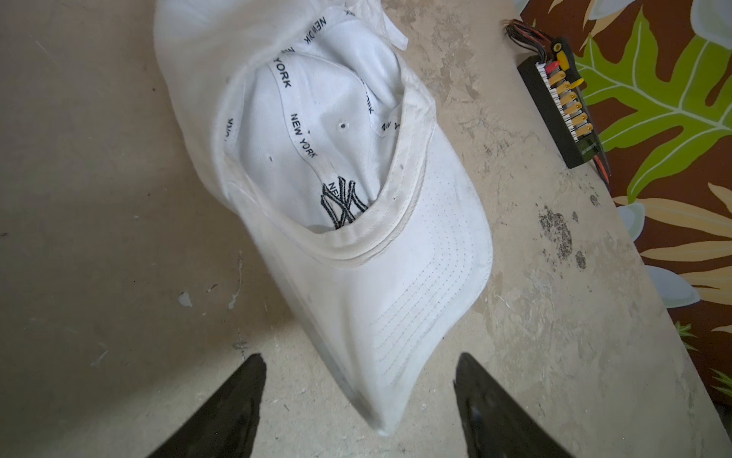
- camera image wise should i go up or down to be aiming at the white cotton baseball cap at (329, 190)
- Up.
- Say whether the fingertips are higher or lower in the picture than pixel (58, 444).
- Higher.
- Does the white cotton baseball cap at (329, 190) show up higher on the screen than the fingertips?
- Yes.
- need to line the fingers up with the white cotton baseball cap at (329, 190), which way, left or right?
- Left.
